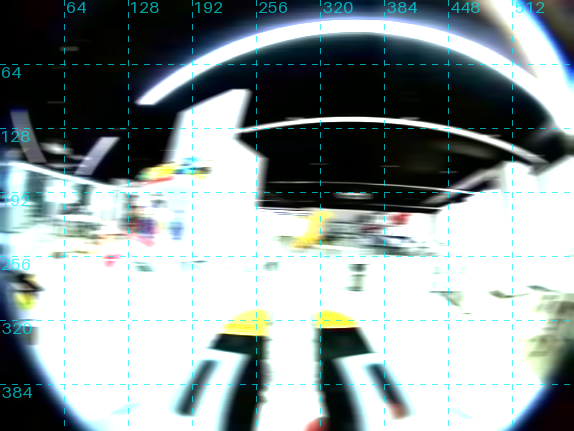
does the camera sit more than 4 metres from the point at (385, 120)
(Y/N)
N
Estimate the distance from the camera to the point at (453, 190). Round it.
3.8 metres
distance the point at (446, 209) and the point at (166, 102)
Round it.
7.3 metres
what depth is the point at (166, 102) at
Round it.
2.2 metres
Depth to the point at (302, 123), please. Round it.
2.7 metres
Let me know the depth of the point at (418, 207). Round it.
5.0 metres
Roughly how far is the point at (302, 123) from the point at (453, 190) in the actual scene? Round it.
4.4 metres
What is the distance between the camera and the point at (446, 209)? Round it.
4.4 metres
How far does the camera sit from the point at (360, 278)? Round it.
2.3 metres
